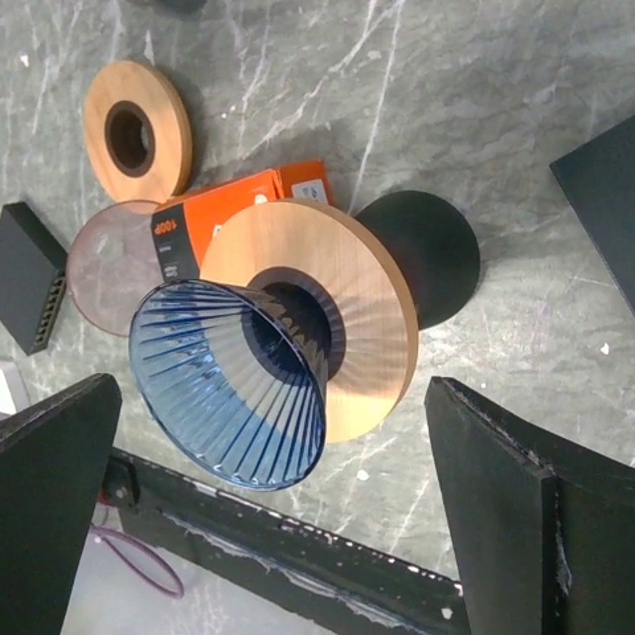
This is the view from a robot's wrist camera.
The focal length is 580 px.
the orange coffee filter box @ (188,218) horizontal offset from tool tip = left 7.2 centimeters
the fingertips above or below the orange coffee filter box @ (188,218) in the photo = below
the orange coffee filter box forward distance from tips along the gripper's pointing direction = 24.0 centimeters
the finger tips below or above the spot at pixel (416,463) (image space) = above
